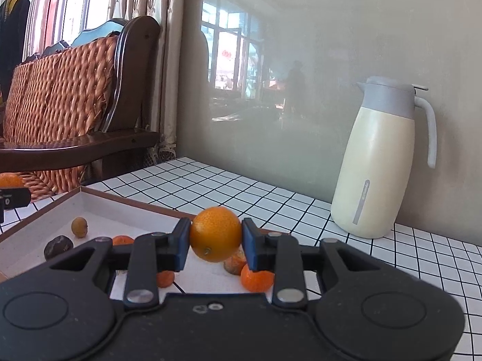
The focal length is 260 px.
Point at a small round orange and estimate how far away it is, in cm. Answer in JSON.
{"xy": [215, 229], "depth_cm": 12.7}
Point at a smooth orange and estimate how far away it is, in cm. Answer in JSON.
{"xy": [6, 179], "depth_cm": 18.0}
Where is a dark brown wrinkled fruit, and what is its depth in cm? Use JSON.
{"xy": [61, 243], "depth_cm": 25.9}
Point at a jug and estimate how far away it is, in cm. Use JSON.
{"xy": [375, 170], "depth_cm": 35.1}
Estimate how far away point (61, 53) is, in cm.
89.2
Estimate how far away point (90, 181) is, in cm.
63.2
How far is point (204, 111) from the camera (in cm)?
71.0
